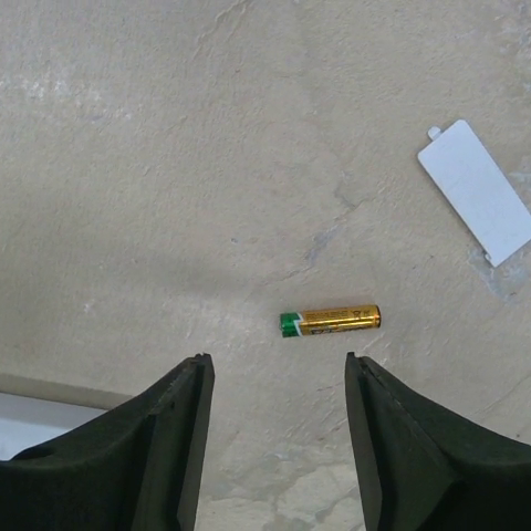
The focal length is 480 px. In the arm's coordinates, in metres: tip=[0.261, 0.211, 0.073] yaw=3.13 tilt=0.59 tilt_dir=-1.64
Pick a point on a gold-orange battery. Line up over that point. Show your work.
Gold-orange battery: at (330, 320)
Spot straight below the gripper: (275, 300)
Error right in the image ~ 0.023 m
Error up in the image ~ -0.007 m
Image right, in the arm's axes = (cos(yaw), sin(yaw)) = (cos(3.13), sin(3.13)) = (-1.000, 0.012)
Image up, in the arm's axes = (-sin(yaw), cos(yaw)) = (-0.012, -1.000)
Move = error right * image right + error up * image up = 0.023 * (-1.000, 0.012) + (-0.007) * (-0.012, -1.000) = (-0.023, 0.007) m
Goal = tip + move = (0.261, 0.211) + (-0.023, 0.007) = (0.238, 0.218) m
Length of the move = sqrt((-0.023)**2 + 0.007**2) = 0.024 m
Lined up before the move (within 0.02 m)? 0.024 >= 0.02, so no
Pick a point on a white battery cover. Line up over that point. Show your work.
White battery cover: at (480, 193)
Spot straight below the gripper: (275, 300)
Error right in the image ~ 0.085 m
Error up in the image ~ 0.046 m
Image right, in the arm's axes = (cos(yaw), sin(yaw)) = (cos(3.13), sin(3.13)) = (-1.000, 0.012)
Image up, in the arm's axes = (-sin(yaw), cos(yaw)) = (-0.012, -1.000)
Move = error right * image right + error up * image up = 0.085 * (-1.000, 0.012) + 0.046 * (-0.012, -1.000) = (-0.086, -0.045) m
Goal = tip + move = (0.261, 0.211) + (-0.086, -0.045) = (0.175, 0.166) m
Length of the move = sqrt((-0.086)**2 + (-0.045)**2) = 0.097 m
Lined up before the move (within 0.02 m)? 0.097 >= 0.02, so no
